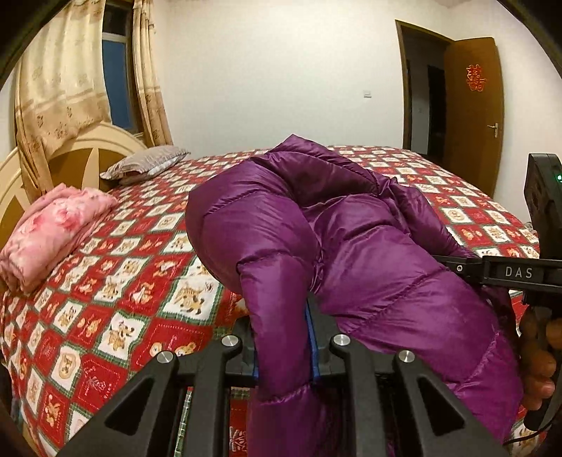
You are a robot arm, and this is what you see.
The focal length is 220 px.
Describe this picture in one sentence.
In a bedroom with white walls and an open door, a bunched purple cloth is held up among black gripper parts in front of a bed with a red and white patterned cover and pillows.
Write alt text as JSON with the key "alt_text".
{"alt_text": "Black grippers and a bunched purple cloth in front of a bed with a red and white patchwork-style cover."}
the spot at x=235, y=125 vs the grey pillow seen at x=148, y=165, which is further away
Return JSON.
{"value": "spot at x=235, y=125"}
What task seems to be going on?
A piece of cloth is being handled over a bed with a gripper, perhaps to fold it or lay it out.
